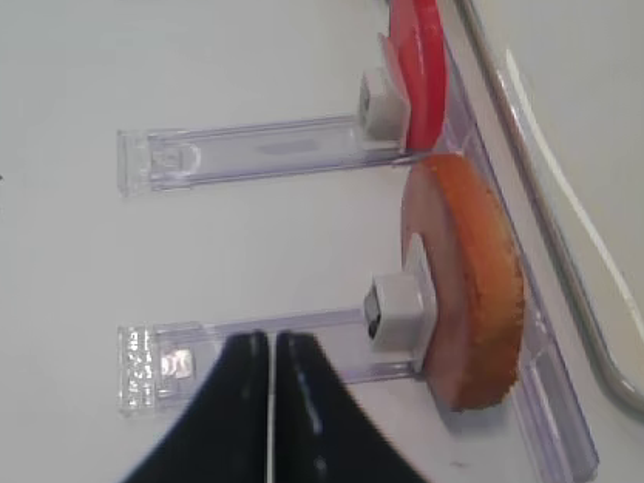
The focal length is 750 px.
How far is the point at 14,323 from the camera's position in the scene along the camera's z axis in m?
0.35

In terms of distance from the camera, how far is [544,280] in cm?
35.8

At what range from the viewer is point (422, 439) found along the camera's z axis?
1.064 feet

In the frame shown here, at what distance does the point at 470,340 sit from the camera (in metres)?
0.27

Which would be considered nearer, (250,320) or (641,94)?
(250,320)

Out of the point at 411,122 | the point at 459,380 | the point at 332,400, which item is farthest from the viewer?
the point at 411,122

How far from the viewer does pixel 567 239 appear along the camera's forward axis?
363 mm

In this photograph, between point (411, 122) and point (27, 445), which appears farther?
point (411, 122)

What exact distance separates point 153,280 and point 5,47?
0.643 feet

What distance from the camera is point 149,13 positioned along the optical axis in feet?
1.51

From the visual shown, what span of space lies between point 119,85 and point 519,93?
22.6 centimetres

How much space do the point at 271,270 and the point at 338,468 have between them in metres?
0.29

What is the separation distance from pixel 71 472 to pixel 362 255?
162 millimetres

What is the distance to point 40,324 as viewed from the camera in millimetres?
354

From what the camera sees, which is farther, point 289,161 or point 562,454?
point 289,161

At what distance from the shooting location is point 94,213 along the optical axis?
15.20 inches

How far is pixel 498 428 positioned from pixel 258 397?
0.820 ft

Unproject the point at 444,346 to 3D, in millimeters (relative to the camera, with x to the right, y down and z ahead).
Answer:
(46, 40, 296)

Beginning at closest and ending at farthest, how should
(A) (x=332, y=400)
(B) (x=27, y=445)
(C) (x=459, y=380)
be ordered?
(A) (x=332, y=400) < (C) (x=459, y=380) < (B) (x=27, y=445)

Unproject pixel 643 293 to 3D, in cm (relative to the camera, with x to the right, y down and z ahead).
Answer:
(14.2, 2.3, 35.3)

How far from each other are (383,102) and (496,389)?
0.15m

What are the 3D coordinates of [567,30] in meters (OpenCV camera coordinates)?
(0.139, -0.121, 0.437)

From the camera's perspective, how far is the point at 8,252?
0.38m
